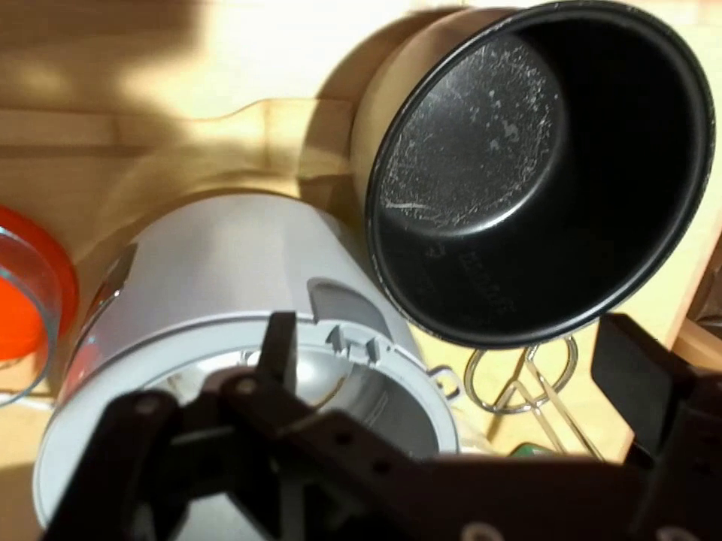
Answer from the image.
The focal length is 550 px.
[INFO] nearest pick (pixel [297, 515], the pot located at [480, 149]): Pixel [297, 515]
